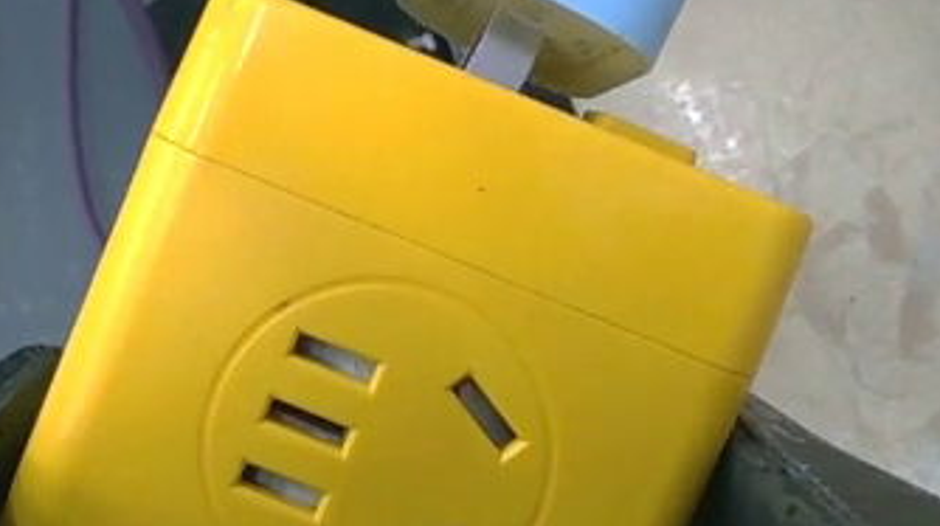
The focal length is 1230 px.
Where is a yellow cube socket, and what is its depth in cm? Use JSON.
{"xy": [417, 344], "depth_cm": 10.5}
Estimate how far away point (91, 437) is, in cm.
10.7
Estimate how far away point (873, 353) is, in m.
0.297
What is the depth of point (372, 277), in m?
0.105
